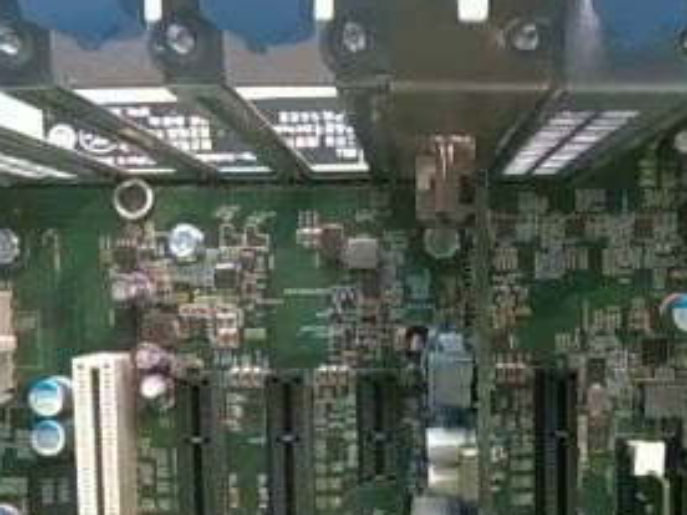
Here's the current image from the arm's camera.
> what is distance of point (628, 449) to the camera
Roughly 0.216 m.
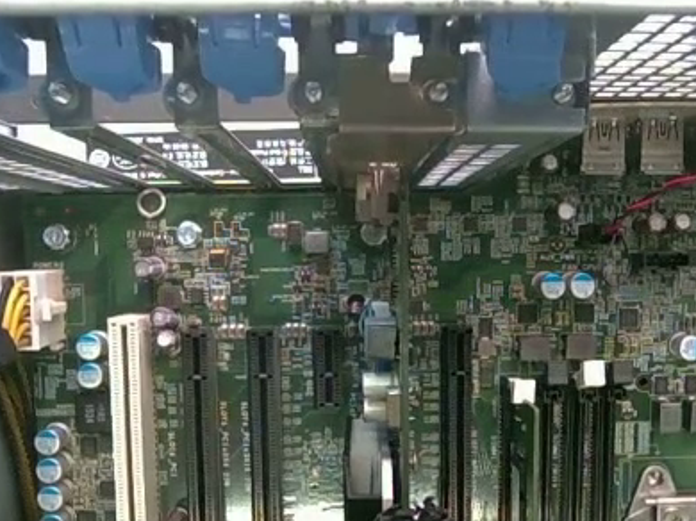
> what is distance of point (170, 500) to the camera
Roughly 0.225 m.
